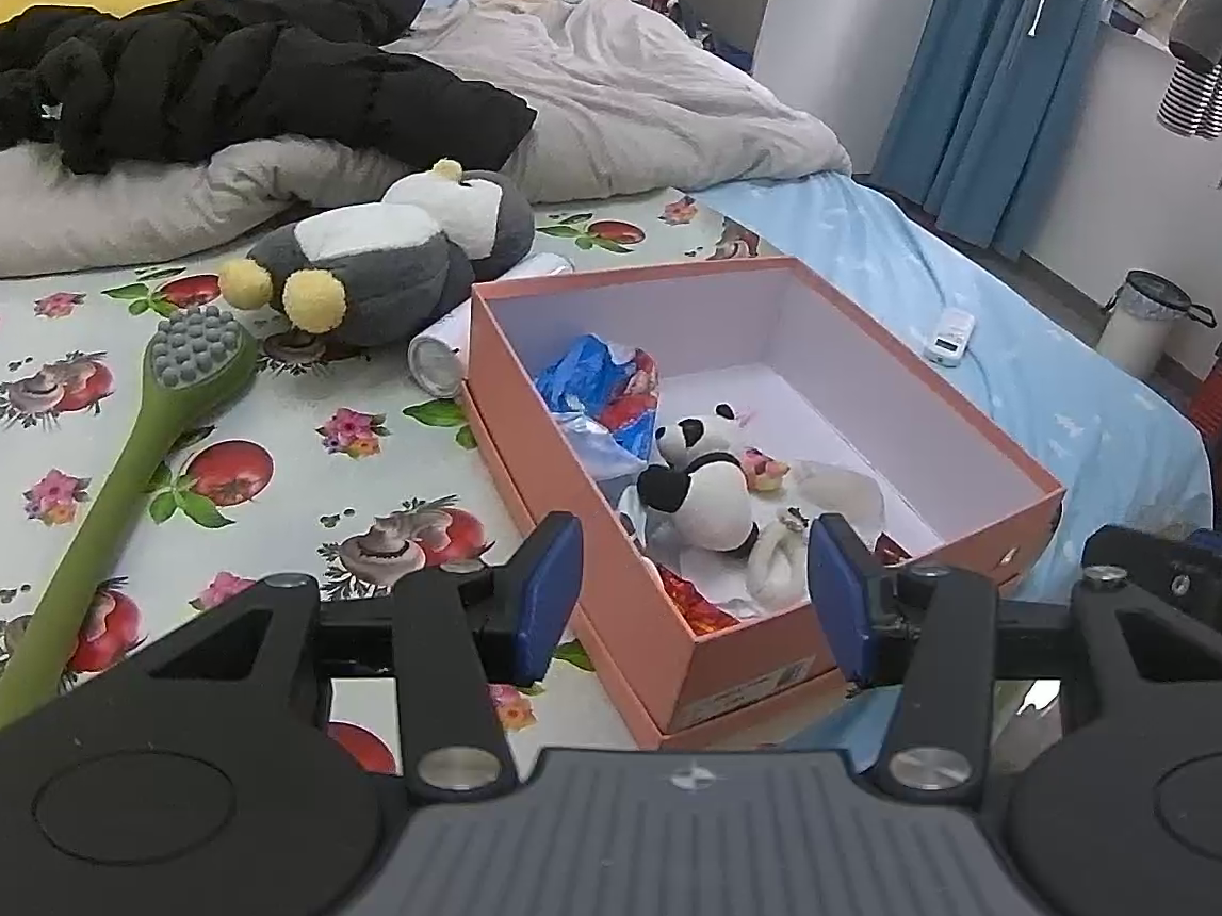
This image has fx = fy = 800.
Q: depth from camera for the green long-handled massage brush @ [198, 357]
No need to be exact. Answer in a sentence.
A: The green long-handled massage brush @ [198, 357] is at a depth of 21 inches.
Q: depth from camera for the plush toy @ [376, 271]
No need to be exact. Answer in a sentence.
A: The plush toy @ [376, 271] is at a depth of 24 inches.
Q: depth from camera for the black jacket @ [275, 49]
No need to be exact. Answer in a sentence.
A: The black jacket @ [275, 49] is at a depth of 30 inches.
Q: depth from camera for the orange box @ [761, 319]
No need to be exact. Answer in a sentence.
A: The orange box @ [761, 319] is at a depth of 30 inches.
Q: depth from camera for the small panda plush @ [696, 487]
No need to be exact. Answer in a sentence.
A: The small panda plush @ [696, 487] is at a depth of 21 inches.
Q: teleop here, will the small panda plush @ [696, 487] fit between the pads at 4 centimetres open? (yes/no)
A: no
